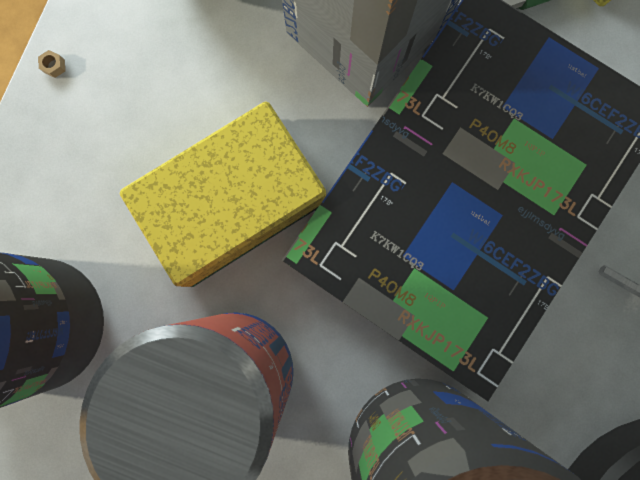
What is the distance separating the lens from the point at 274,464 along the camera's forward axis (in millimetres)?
285

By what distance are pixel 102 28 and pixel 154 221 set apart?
136 millimetres

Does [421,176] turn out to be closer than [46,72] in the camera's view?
Yes

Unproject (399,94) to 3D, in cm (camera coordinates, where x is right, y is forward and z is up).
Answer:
(4.4, 28.4, 8.1)

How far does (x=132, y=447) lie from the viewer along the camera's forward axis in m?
0.17

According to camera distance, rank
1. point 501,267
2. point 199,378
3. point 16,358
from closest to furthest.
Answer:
point 199,378, point 16,358, point 501,267

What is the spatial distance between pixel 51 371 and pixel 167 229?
8.8 cm

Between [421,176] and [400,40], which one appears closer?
[400,40]

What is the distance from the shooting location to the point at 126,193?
271mm

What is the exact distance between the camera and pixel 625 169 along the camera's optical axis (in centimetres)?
27.8

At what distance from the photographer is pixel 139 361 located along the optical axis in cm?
17.2

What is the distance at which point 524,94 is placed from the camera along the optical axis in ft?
0.93

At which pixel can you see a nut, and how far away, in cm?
(47,59), 30.8 cm

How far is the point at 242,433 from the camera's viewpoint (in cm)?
16.9

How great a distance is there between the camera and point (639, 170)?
0.988ft

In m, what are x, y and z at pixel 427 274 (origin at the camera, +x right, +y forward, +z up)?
(0.057, 0.273, -0.018)

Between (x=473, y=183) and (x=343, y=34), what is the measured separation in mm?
104

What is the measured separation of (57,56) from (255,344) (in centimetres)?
22.4
